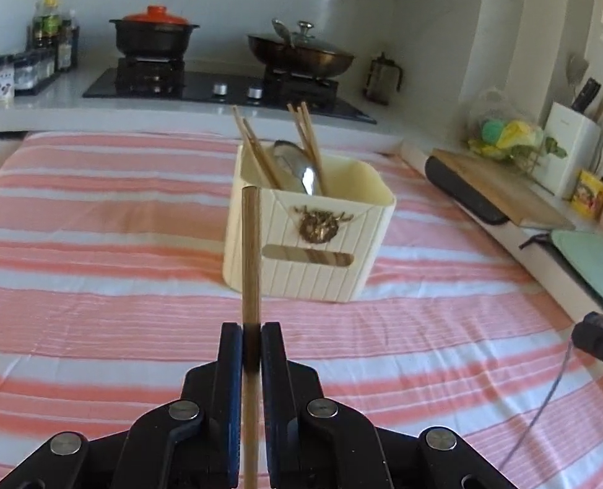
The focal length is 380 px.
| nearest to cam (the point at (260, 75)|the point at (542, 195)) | the point at (542, 195) |
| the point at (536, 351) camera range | 16.6 inches |
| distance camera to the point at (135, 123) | 27.3 inches |
